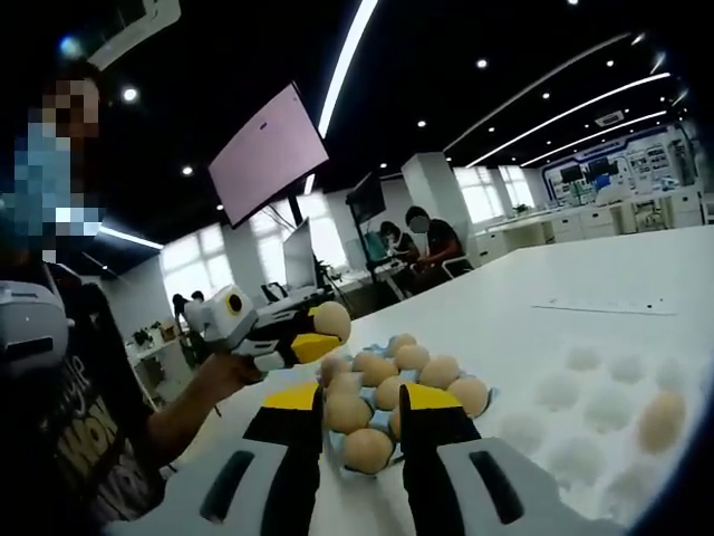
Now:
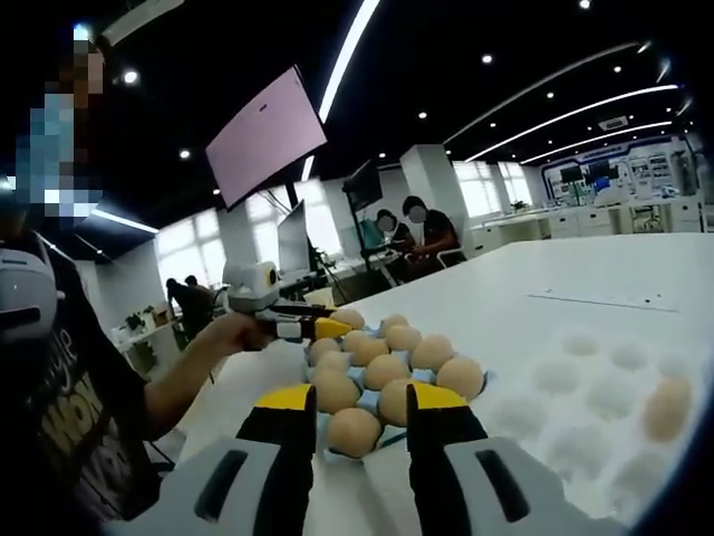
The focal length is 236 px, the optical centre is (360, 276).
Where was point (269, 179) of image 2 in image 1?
[271, 197]
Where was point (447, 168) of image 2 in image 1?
[449, 175]
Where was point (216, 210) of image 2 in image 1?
[221, 225]
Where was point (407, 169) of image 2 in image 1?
[409, 178]
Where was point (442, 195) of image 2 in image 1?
[444, 203]
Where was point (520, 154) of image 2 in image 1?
[520, 157]
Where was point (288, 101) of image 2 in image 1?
[287, 119]
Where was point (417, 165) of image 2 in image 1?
[419, 174]
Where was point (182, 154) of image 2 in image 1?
[184, 171]
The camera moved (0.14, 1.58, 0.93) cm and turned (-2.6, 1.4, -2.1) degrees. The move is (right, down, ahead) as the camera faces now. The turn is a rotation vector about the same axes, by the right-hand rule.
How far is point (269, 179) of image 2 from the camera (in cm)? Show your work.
Match in image 1: (271, 197)
Lens distortion: too large to triangulate
Estimated depth ≈ 78.0 cm
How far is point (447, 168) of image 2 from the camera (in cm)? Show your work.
Match in image 1: (449, 175)
Lens distortion: too large to triangulate
Estimated depth ≈ 404.8 cm
